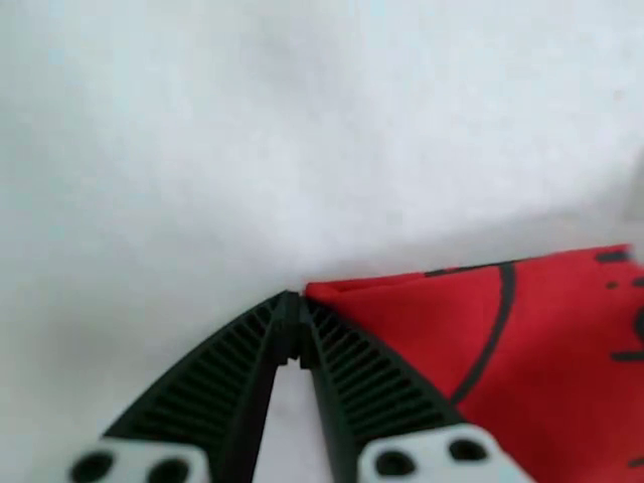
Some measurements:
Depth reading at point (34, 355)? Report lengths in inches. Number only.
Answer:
6.6
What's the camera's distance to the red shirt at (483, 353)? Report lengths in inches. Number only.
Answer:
5.9
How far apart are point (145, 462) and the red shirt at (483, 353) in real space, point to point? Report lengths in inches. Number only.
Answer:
4.4
